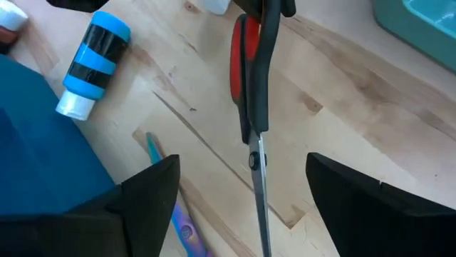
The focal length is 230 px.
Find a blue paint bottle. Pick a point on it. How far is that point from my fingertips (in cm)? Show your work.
Where the fingertips would meet: at (249, 166), depth ≈ 10.9 cm
Blue paint bottle: at (90, 64), depth ≈ 20.5 cm
Forward = object depth - fingertip depth = 20.5 - 10.9 = 9.6 cm
Right of the fingertips ≈ -13.2 cm
Down from the fingertips ≈ -7.4 cm
Straight-line distance = √(forward² + right² + down²) = √(9.6² + (-13.2)² + (-7.4)²) = 17.9 cm
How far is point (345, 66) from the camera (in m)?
0.18
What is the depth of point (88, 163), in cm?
20.5
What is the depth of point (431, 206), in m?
0.06
